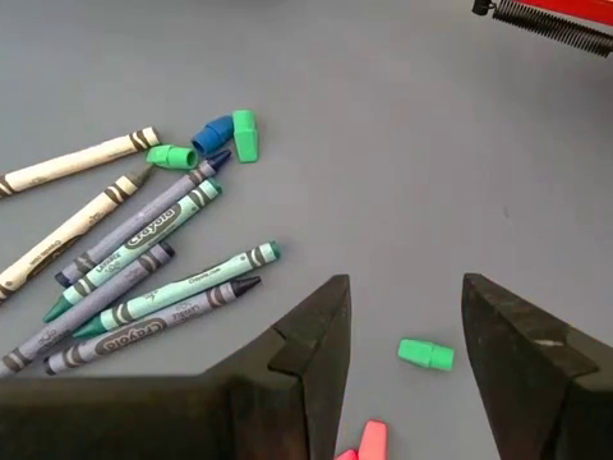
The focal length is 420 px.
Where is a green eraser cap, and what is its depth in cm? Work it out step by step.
Location: (171, 157)
Opposite edges: (149, 153), (197, 161)
Size in pixels = sqrt((197 - 149)^2 + (161 - 153)^2) = 49 px
Real size: about 2.2 cm
Distance = focal length * real size / size in pixels = 420 * 2.2 / 49 = 18.9 cm
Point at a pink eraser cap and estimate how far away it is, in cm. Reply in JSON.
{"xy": [373, 441], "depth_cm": 17.5}
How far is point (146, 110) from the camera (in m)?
0.205
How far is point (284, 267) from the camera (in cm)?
19.4
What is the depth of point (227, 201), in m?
0.199
